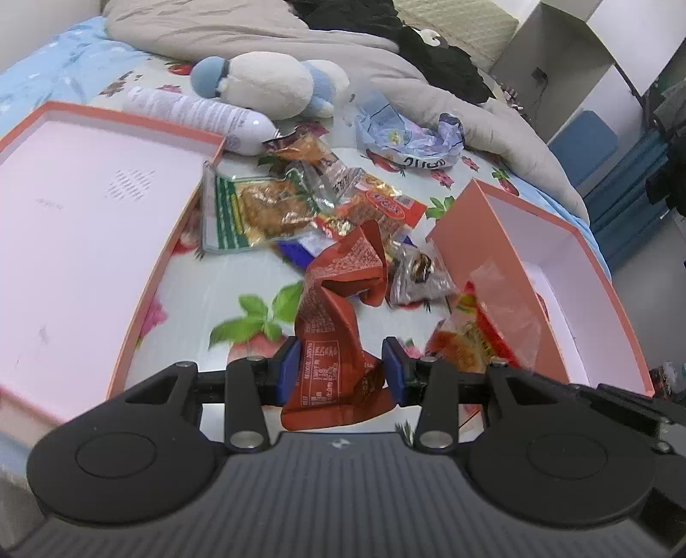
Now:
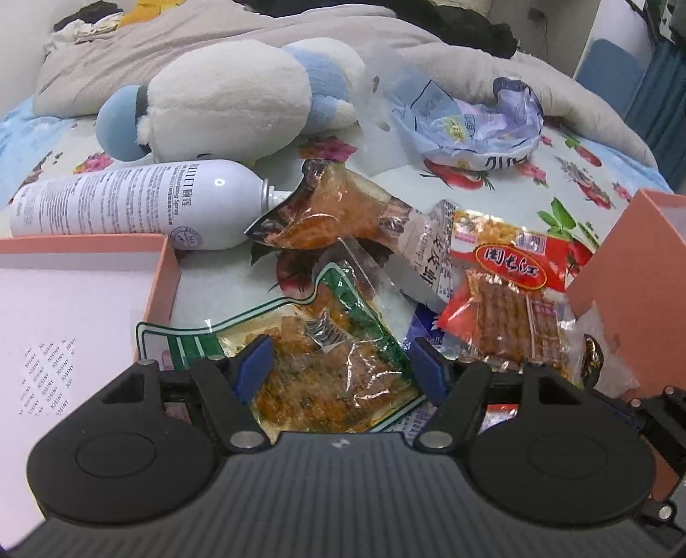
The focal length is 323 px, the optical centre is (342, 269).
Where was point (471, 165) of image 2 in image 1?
[394, 158]
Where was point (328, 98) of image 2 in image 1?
[320, 99]
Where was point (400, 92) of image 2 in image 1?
[366, 107]
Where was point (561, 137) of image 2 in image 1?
[491, 168]
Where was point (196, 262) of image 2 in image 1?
[231, 157]
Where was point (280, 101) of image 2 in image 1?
[295, 94]
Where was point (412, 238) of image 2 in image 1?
[333, 170]
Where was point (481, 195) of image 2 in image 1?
[394, 175]
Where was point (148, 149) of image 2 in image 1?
[219, 95]
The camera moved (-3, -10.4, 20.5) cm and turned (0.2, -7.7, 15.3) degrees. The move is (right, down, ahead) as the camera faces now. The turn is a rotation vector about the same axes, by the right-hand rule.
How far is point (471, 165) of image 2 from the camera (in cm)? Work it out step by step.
Same point in image 1: (394, 158)
Lens distortion: too large to triangulate
Depth ≈ 30.2 cm
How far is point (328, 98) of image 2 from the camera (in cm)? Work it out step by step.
Same point in image 1: (320, 99)
Lens distortion: too large to triangulate
Depth ≈ 25.6 cm
